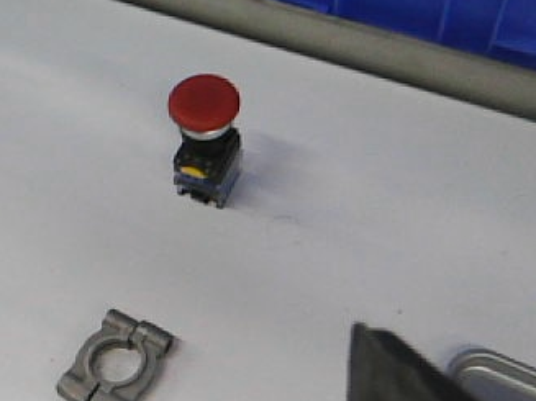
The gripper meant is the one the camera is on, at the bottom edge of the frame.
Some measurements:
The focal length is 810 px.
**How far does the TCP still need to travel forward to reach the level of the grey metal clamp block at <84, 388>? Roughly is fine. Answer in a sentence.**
Along the tool axis, the grey metal clamp block at <84, 388> sits beyond the tool tip by 241mm.

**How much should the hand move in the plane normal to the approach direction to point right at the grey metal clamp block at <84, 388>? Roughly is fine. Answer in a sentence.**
The in-plane displacement from the gripper axis to the grey metal clamp block at <84, 388> amounts to 38mm left and 168mm down.

